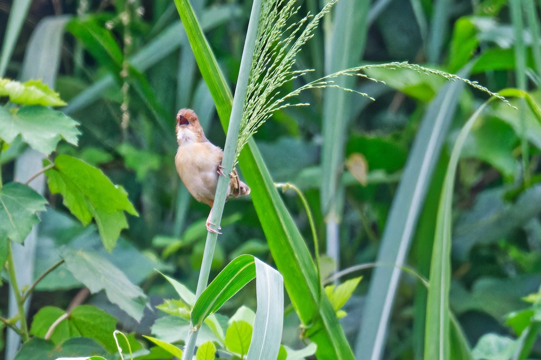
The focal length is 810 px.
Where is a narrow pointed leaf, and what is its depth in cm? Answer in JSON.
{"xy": [106, 280], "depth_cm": 62.3}
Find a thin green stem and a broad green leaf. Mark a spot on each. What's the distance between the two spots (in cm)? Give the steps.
Thin green stem: pixel (310, 221), depth ≈ 59.7 cm
Broad green leaf: pixel (91, 197), depth ≈ 63.2 cm
Offset across the image ≈ 16.9 cm
Depth offset = 63.2 − 59.7 = 3.5 cm
Total distance = √(offset across the image² + depth offset²) = √(16.9² + 3.5²) = 17.3 cm
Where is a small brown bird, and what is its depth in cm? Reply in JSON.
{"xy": [202, 164], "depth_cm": 62.3}
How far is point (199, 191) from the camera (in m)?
0.63
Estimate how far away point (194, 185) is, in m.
0.63
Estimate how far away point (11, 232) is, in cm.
58.0
